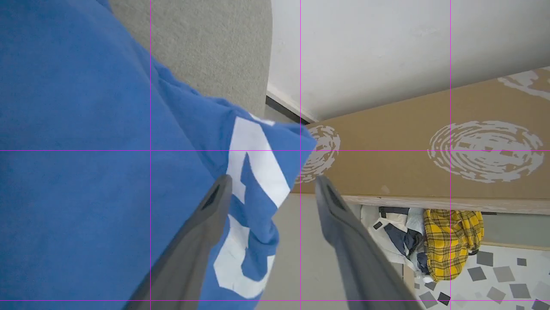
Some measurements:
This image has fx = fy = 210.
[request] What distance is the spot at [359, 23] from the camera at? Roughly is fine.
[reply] About 0.41 meters.
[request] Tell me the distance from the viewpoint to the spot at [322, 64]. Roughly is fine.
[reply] About 0.53 meters.
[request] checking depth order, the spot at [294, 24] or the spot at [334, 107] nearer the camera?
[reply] The spot at [294, 24].
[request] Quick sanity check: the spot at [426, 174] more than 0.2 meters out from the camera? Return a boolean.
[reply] True
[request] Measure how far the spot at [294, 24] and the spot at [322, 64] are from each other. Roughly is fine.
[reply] About 0.14 meters.
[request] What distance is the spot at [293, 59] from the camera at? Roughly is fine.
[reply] About 0.53 meters.
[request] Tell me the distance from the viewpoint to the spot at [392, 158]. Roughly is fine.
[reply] About 0.47 meters.
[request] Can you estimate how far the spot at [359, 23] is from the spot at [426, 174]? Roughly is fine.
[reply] About 0.32 meters.
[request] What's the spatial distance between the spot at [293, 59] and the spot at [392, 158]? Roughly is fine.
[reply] About 0.33 meters.
